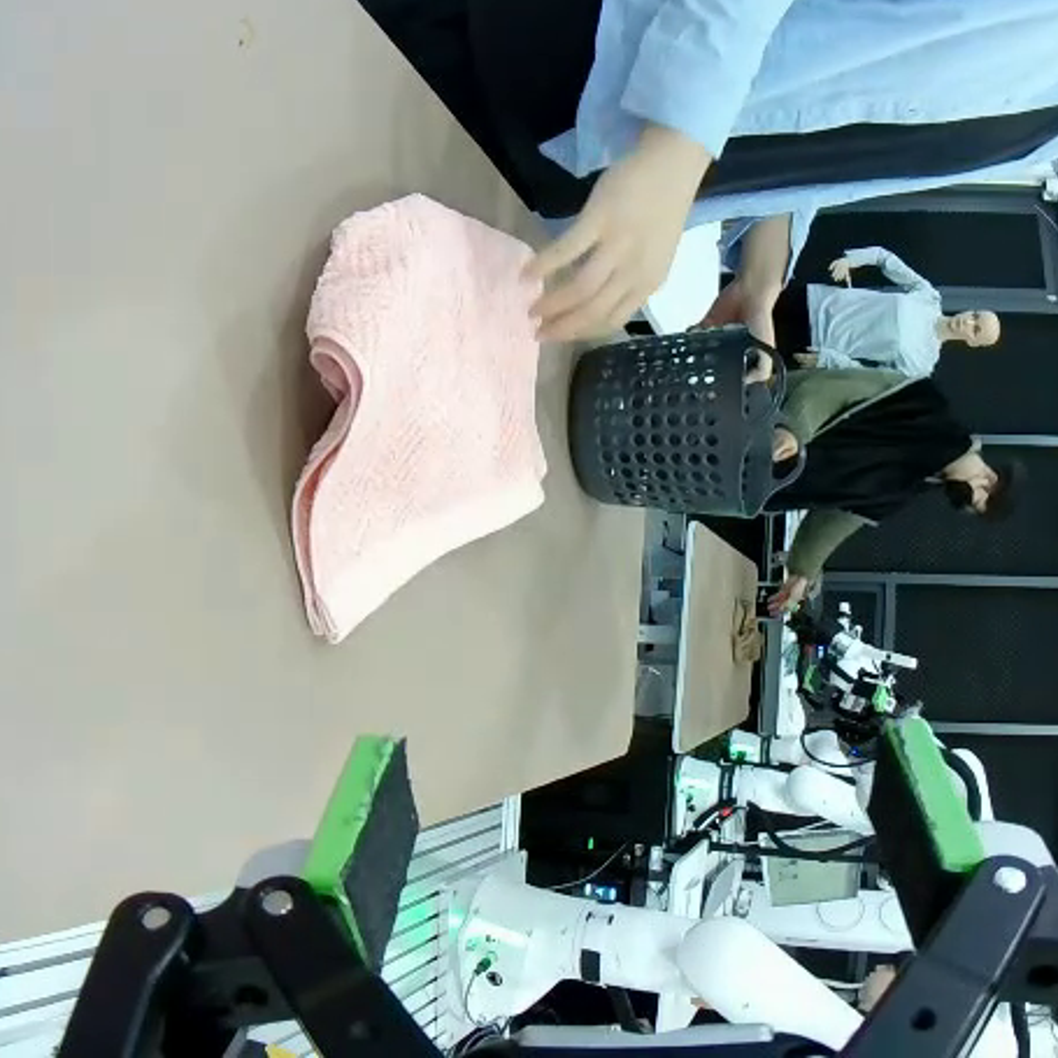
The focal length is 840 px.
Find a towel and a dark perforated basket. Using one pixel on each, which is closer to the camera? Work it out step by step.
Towel: at (429, 459), depth ≈ 58.0 cm
Dark perforated basket: at (673, 429), depth ≈ 89.6 cm
Depths: 58.0 < 89.6
Answer: towel
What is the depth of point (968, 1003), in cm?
8.6
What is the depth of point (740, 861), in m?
2.763
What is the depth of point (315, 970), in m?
0.087
